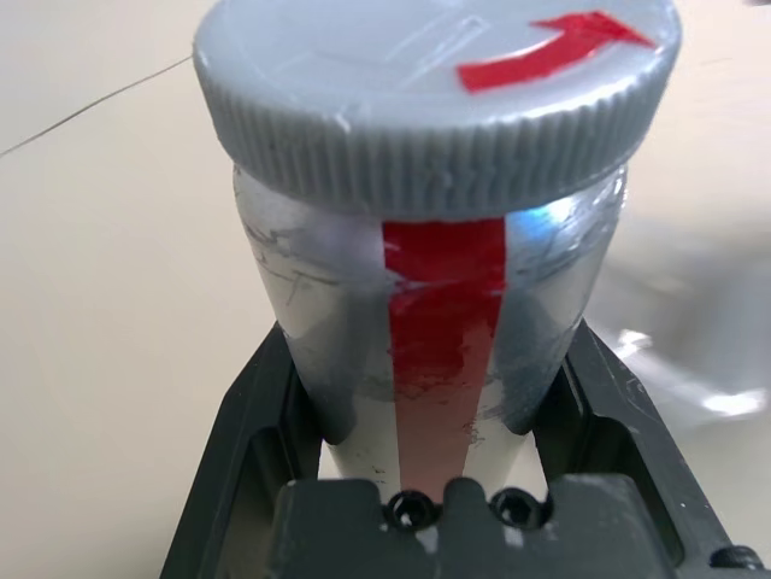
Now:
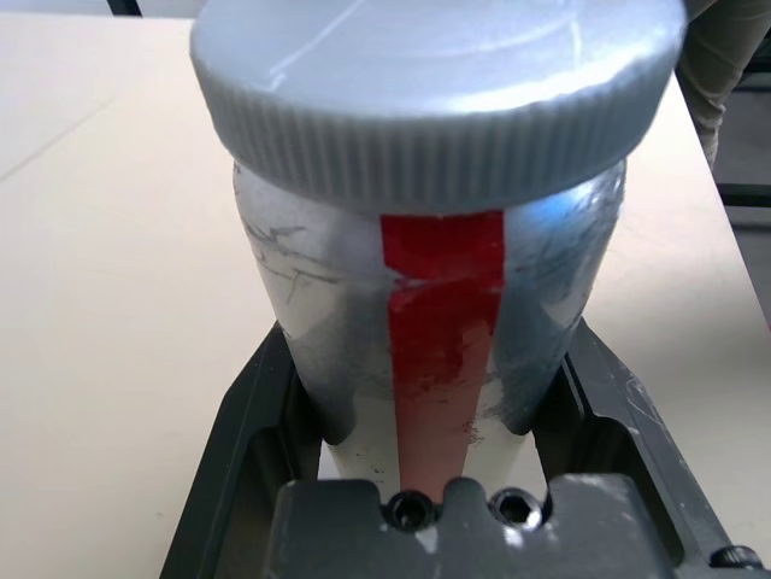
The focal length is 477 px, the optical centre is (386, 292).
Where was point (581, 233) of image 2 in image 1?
on the gripper
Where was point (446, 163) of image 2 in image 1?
moved
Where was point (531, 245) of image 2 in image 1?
moved
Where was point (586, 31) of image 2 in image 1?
moved
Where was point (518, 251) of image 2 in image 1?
moved
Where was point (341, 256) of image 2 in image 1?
moved
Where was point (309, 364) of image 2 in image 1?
on the gripper
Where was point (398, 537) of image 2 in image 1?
on the gripper
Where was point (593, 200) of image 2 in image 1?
on the gripper
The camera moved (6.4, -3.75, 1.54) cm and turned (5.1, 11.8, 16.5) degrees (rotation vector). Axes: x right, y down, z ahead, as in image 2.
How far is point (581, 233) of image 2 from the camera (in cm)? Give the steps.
Same point in image 1: it moves with the camera, so can't triangulate
Depth ≈ 5.7 cm
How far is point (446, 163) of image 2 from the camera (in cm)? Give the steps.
Same point in image 1: it moved, so can't triangulate
Depth ≈ 4.5 cm
